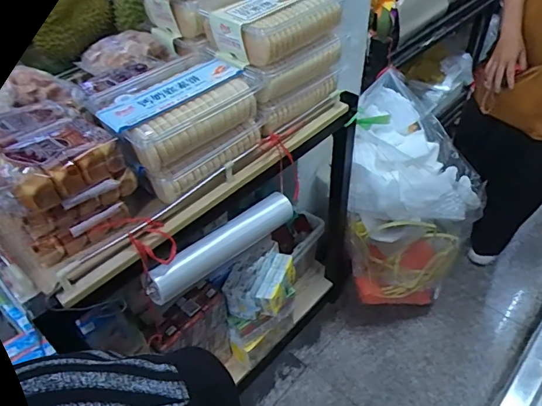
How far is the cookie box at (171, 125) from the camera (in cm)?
79.5
